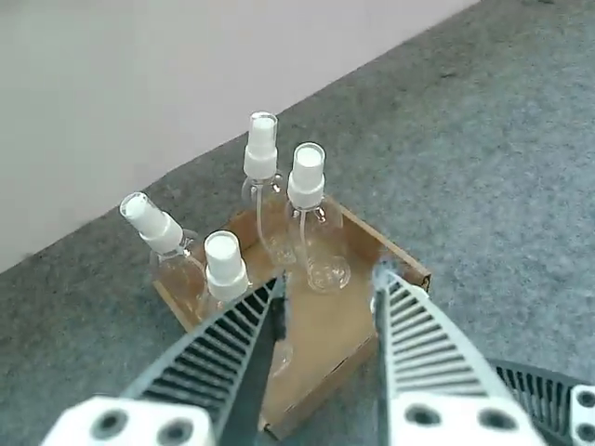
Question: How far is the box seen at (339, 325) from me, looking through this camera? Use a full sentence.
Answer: The box seen at (339, 325) has a depth from the camera of 12.9 in.

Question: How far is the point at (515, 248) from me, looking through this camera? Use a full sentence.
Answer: The point at (515, 248) has a depth from the camera of 13.4 in.

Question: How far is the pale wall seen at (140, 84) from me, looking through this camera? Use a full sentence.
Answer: The pale wall seen at (140, 84) has a depth from the camera of 15.8 in.

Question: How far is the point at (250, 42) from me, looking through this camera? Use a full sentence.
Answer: The point at (250, 42) has a depth from the camera of 17.2 in.

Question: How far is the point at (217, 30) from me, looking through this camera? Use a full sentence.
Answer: The point at (217, 30) has a depth from the camera of 16.2 in.

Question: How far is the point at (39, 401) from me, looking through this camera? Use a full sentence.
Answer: The point at (39, 401) has a depth from the camera of 13.2 in.

